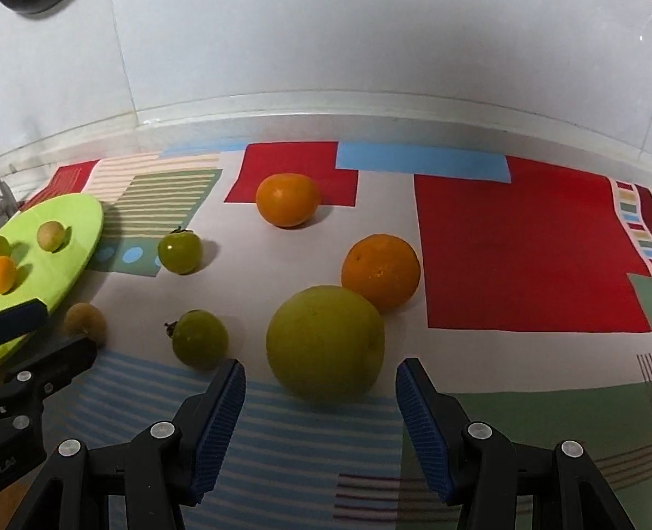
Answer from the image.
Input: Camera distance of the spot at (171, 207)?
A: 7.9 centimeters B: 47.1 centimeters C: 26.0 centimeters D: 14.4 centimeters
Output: C
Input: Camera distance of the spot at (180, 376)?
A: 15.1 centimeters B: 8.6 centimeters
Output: A
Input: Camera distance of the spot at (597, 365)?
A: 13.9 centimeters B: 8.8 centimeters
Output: A
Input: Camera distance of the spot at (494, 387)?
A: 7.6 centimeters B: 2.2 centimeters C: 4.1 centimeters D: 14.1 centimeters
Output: D
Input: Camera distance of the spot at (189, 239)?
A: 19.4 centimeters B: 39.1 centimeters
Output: A
